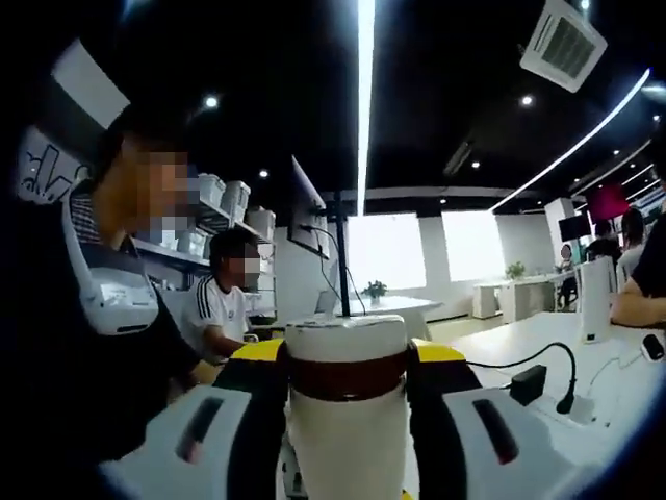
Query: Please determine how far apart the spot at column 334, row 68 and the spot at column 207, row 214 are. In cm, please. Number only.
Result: 198.9
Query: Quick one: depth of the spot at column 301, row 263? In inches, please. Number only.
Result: 183.9
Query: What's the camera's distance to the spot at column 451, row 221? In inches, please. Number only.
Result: 199.0
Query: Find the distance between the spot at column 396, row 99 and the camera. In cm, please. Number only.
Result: 212.8
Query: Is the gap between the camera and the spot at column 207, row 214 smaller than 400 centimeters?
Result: Yes.
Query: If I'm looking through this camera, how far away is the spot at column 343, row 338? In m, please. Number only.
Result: 0.081
